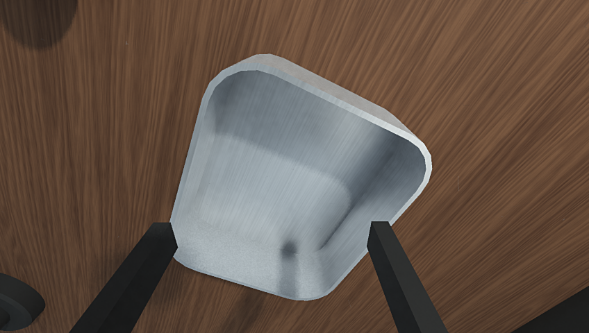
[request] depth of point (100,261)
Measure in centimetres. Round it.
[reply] around 25 centimetres
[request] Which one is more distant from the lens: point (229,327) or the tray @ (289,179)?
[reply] point (229,327)
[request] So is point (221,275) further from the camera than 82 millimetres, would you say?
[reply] yep
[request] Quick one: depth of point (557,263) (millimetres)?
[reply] around 231 millimetres
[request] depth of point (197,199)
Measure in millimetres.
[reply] around 202 millimetres
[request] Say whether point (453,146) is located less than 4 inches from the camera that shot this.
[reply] nope
